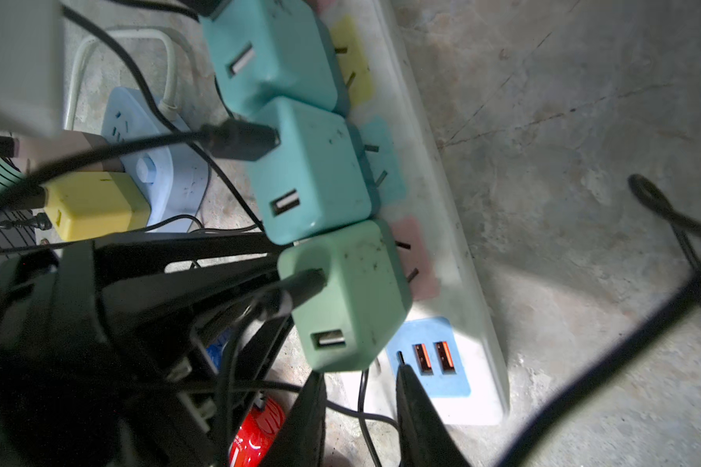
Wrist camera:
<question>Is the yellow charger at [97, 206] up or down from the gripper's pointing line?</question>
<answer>up</answer>
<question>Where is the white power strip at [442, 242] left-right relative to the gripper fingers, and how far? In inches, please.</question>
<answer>1.4 in to the right</answer>
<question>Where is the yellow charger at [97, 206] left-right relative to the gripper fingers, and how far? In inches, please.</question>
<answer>6.8 in to the left</answer>
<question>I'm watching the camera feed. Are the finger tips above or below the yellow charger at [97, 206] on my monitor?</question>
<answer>below</answer>
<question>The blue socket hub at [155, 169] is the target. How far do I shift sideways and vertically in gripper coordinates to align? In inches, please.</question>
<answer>5.8 in to the left, 1.6 in up</answer>
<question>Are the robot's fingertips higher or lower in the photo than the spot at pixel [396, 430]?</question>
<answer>higher</answer>
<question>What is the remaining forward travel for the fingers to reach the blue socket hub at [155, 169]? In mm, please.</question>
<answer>approx. 124 mm</answer>
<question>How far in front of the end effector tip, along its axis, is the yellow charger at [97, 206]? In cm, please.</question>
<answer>approx. 9.8 cm</answer>
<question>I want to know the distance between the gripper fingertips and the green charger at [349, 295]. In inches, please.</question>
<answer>approx. 1.4 in</answer>
